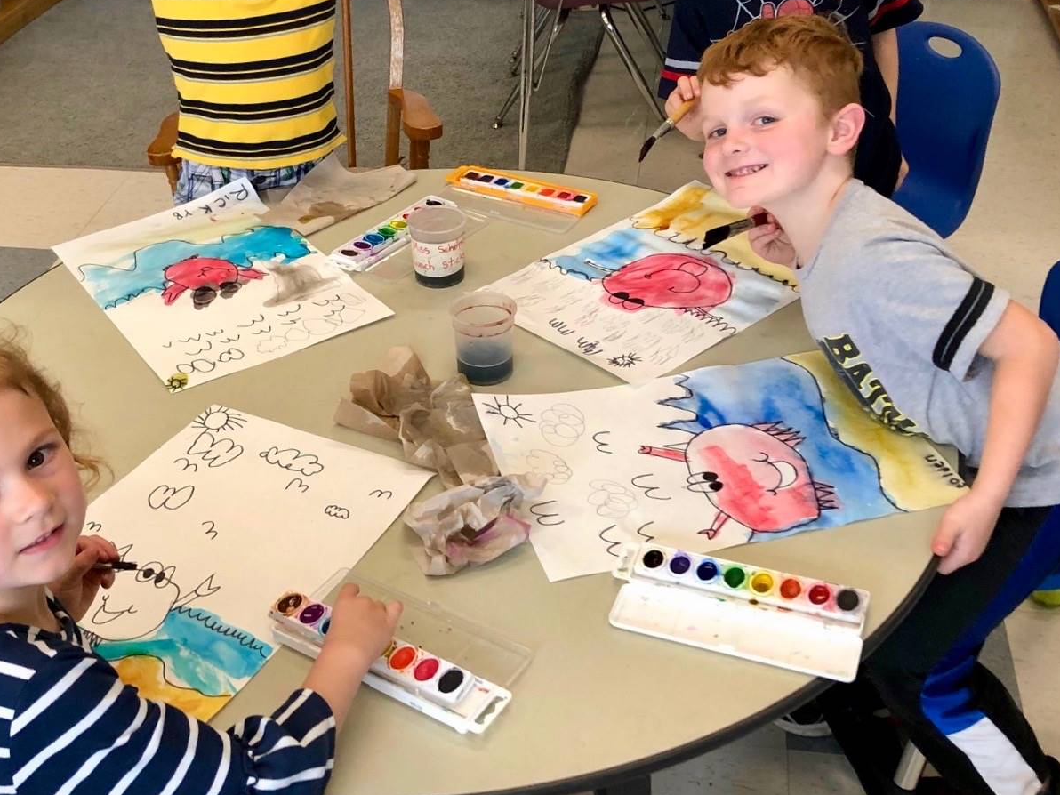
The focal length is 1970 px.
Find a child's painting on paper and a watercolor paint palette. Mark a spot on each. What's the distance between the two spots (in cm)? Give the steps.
Child's painting on paper: at (706, 461), depth ≈ 174.6 cm
Watercolor paint palette: at (415, 655), depth ≈ 157.4 cm
Gap across the image ≈ 29.3 cm
Depth gap = 174.6 - 157.4 = 17.2 cm
Total distance = √(gap across the image² + depth gap²) = √(29.3² + 17.2²) = 34.0 cm
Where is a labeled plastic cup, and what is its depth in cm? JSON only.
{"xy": [485, 335], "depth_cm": 187.9}
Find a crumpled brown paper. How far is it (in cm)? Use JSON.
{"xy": [421, 417], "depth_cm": 181.4}
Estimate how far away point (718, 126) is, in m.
1.870
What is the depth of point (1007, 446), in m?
1.672
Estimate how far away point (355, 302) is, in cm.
202.3
